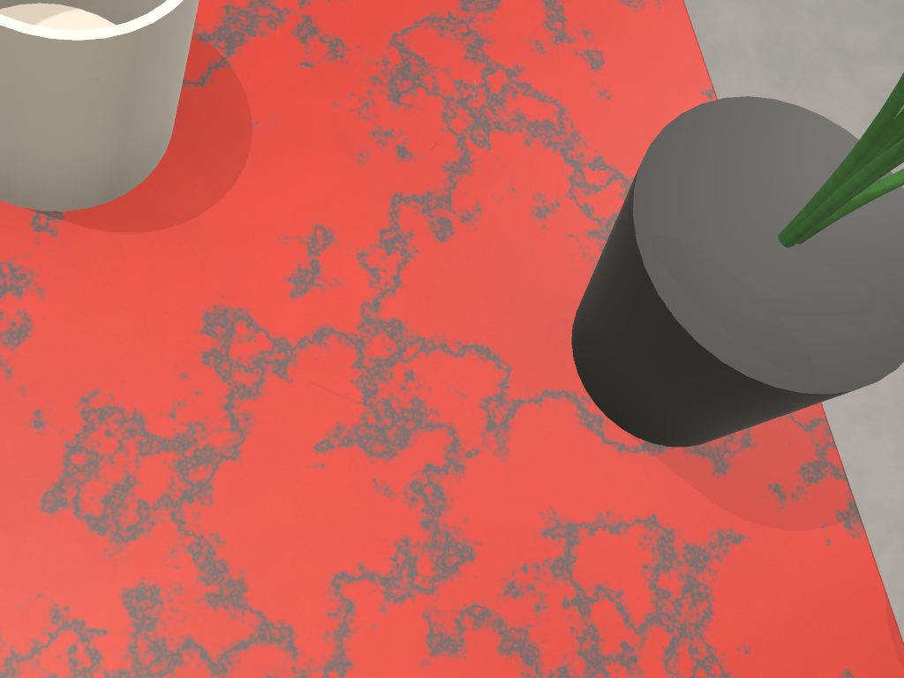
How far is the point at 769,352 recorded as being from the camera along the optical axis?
0.382 m

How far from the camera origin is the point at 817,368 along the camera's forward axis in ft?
1.260

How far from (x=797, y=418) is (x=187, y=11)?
0.796ft

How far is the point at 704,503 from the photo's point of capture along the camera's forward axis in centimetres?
45.5

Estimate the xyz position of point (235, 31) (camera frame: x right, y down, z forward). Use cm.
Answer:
(-7.3, -10.4, 47.6)

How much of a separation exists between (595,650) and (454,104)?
19.2 cm

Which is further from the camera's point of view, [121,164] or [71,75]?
[121,164]

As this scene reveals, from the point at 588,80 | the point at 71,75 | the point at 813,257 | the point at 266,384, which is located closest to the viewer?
the point at 71,75

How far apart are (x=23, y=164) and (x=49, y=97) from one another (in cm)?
3.8

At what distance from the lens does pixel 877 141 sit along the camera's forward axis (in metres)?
0.348

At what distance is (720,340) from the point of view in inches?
14.91

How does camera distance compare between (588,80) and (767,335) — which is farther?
(588,80)

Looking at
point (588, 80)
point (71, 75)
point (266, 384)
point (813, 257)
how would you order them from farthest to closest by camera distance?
point (588, 80)
point (266, 384)
point (813, 257)
point (71, 75)

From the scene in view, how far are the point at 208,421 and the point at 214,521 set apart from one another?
0.031 metres

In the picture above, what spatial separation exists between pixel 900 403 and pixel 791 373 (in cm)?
99.5

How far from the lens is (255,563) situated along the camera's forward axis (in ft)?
1.331

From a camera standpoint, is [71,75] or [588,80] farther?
[588,80]

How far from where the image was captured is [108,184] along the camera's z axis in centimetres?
42.7

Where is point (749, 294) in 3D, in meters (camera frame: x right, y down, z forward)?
(0.082, -0.012, 0.387)

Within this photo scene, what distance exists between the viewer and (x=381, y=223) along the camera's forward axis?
0.462m

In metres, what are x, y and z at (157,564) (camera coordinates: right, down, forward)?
(-0.083, 0.064, 0.398)

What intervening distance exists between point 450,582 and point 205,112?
0.564 ft

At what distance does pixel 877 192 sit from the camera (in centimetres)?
37.9
